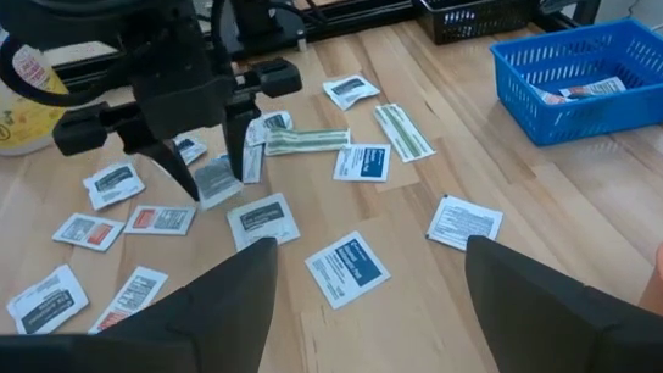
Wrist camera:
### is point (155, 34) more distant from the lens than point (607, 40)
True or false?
false

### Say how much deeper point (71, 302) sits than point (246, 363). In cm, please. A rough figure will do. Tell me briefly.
About 24 cm further away.

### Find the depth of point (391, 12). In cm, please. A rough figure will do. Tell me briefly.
Looks like 56 cm.

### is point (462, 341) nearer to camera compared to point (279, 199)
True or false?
true

